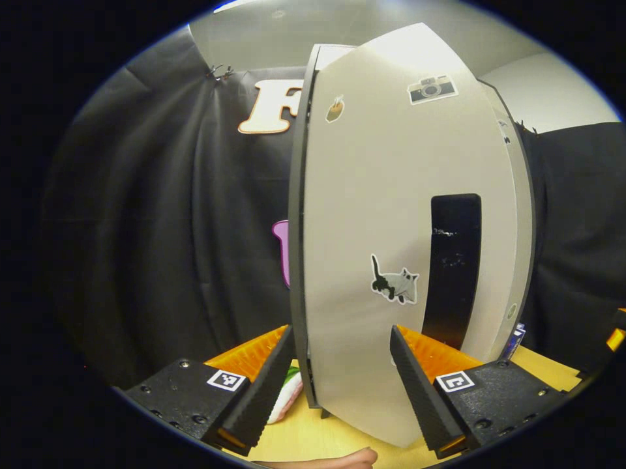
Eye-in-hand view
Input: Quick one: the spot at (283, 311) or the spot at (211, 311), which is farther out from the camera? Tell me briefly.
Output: The spot at (283, 311), it's more distant.
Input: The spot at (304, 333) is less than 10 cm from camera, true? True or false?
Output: False
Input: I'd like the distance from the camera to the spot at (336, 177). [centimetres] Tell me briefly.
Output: 24.3 cm.
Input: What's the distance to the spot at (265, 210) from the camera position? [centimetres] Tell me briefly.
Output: Depth: 66.0 cm.
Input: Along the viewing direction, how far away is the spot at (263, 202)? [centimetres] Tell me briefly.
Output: Maybe 65.7 cm.
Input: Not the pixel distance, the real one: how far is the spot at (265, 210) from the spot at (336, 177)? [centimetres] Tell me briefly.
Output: It comes to 45.5 cm.
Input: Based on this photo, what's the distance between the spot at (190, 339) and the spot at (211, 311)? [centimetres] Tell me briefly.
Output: Looks like 14.2 cm.
